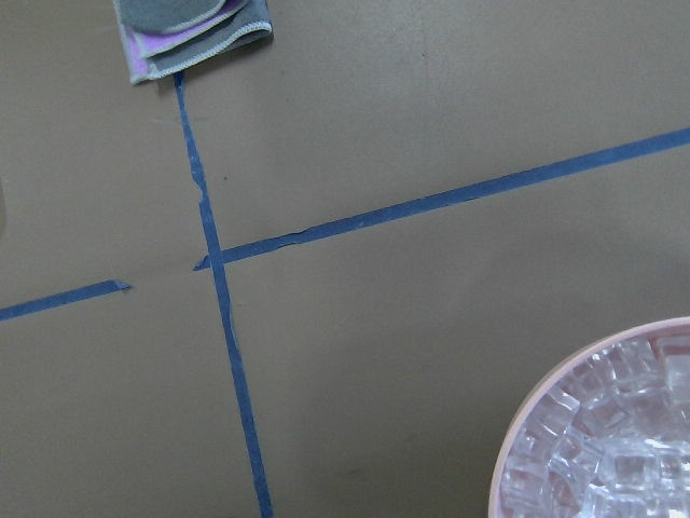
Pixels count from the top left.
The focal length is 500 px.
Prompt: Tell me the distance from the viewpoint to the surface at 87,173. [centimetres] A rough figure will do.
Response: Close to 40 centimetres.

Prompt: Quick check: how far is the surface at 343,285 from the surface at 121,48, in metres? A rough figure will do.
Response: Estimated: 0.26 metres.

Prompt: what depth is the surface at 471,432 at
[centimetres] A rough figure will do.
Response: It's roughly 34 centimetres from the lens.

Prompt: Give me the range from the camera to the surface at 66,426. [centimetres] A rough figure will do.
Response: 40 centimetres from the camera.

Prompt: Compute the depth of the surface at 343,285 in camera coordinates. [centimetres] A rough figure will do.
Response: Around 36 centimetres.

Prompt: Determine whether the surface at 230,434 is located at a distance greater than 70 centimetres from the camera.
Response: No.

